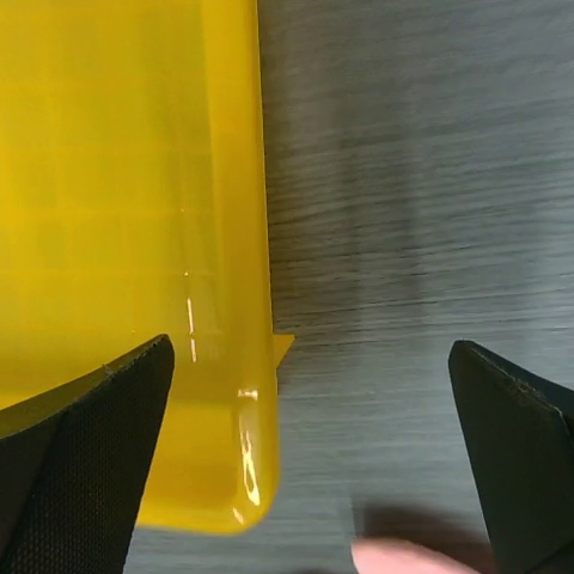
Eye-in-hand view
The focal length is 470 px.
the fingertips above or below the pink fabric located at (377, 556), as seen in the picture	above
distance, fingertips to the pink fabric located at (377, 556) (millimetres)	118
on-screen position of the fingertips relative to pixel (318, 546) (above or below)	above
